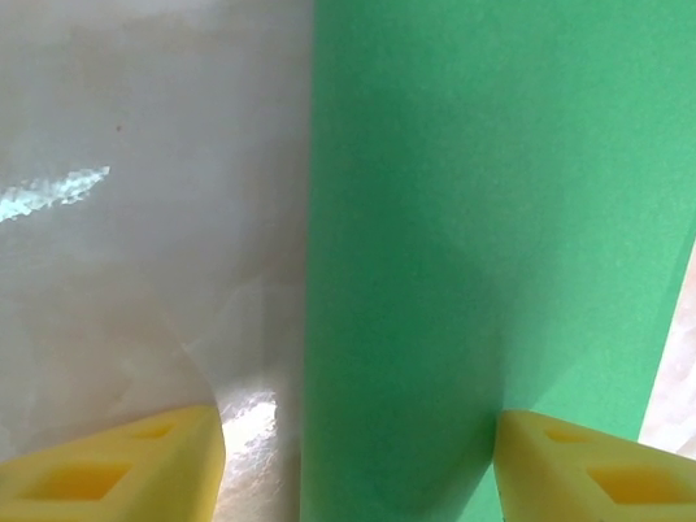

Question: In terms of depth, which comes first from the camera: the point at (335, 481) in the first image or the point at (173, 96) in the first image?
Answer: The point at (173, 96) in the first image.

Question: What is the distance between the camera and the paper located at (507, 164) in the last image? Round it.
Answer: 9 centimeters.

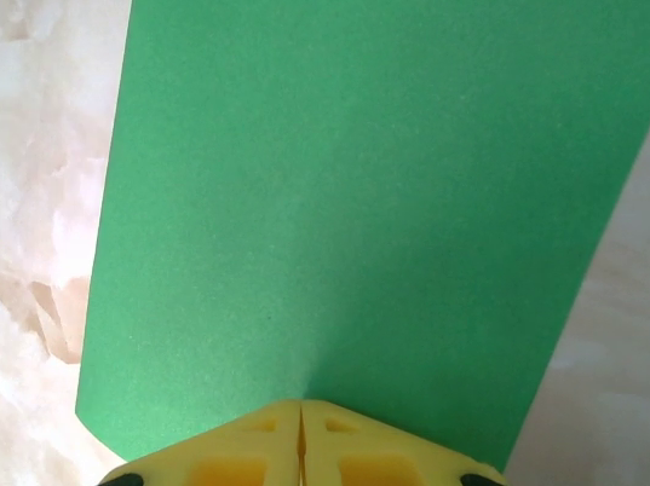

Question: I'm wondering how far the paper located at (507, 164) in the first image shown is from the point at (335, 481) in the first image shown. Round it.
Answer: 7 centimeters.

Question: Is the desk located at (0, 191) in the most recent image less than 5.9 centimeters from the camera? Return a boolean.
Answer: False

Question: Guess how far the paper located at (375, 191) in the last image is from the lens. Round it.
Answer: 8 centimeters.

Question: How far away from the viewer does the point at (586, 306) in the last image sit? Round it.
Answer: 7 centimeters.

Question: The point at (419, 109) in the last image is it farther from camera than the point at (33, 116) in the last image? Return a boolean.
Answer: False

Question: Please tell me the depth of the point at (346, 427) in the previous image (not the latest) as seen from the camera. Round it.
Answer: 10 centimeters.

